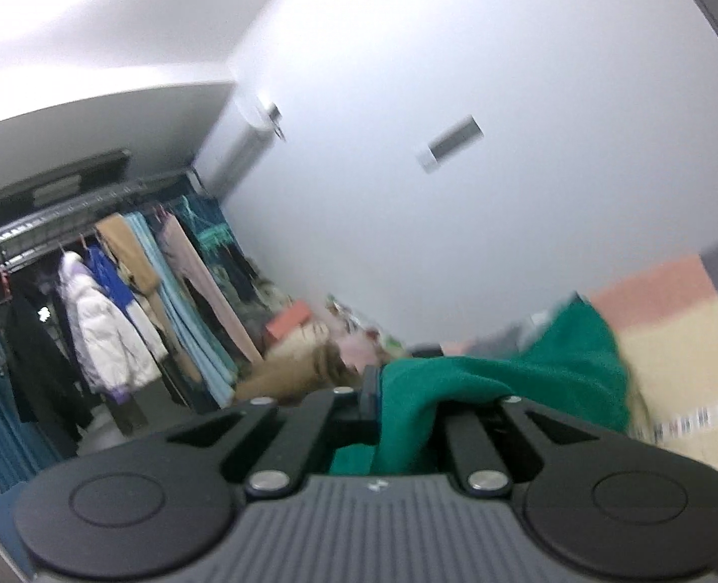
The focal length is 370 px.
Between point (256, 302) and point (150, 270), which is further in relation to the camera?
point (256, 302)

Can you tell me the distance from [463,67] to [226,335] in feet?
5.85

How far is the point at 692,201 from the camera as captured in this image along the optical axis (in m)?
1.09

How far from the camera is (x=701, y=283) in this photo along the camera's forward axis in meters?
0.41

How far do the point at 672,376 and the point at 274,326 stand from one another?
2038mm

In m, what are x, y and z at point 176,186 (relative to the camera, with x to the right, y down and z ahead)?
(-1.210, -0.688, 2.214)

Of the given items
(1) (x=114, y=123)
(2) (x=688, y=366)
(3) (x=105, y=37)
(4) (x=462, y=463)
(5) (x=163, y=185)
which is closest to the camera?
(4) (x=462, y=463)

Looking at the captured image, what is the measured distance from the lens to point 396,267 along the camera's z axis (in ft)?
6.64

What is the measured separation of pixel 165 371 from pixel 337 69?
68.93 inches

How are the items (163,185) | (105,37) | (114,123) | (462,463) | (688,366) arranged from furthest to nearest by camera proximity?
(163,185), (114,123), (105,37), (688,366), (462,463)

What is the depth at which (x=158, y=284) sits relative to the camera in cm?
168.4

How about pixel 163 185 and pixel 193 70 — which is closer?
pixel 193 70

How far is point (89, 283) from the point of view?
52.16 inches

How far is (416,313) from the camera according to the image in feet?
6.79

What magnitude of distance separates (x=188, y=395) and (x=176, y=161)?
5.322 ft

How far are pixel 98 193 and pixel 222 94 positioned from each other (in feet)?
3.21

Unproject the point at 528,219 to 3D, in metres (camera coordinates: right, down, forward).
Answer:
(0.762, -0.327, 1.562)

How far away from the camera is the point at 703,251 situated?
1.12 metres

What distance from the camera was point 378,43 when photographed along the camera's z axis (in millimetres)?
1581

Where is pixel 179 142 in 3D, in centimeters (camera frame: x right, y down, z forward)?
(-121.2, -98.5, 217.1)

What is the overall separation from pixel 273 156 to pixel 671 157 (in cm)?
214.3

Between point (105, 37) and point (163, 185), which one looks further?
point (163, 185)

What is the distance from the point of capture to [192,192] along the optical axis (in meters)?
2.27
